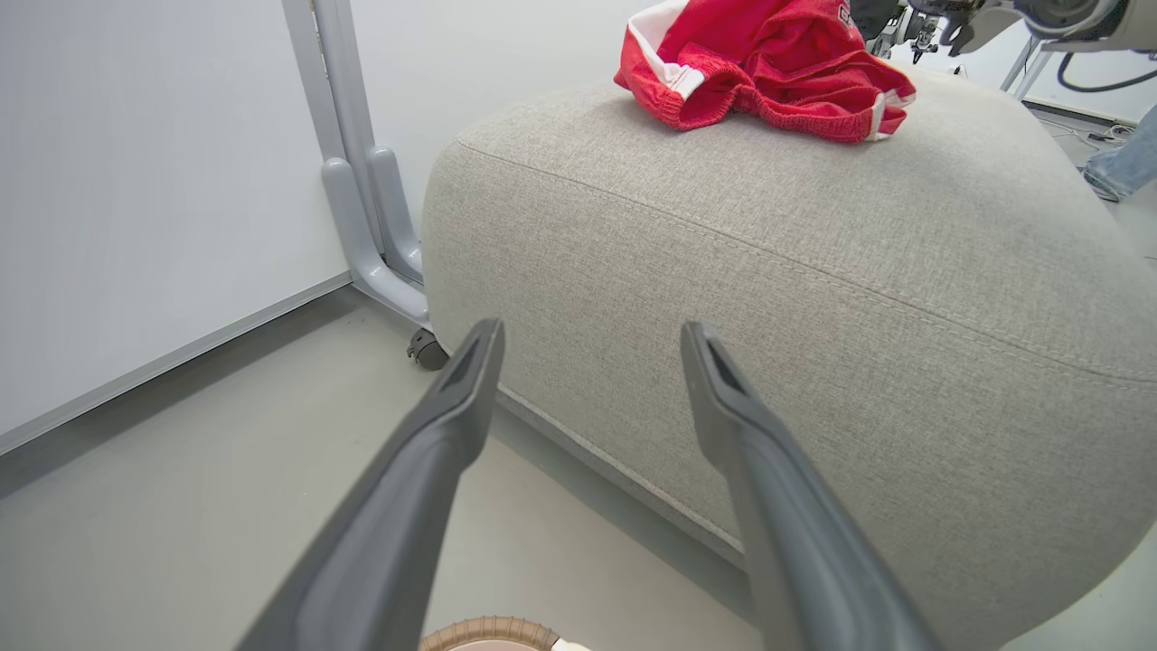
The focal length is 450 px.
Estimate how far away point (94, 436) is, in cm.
47.8
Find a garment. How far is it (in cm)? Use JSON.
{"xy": [761, 57], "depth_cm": 34.0}
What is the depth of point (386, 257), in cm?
67.8
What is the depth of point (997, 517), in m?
0.213
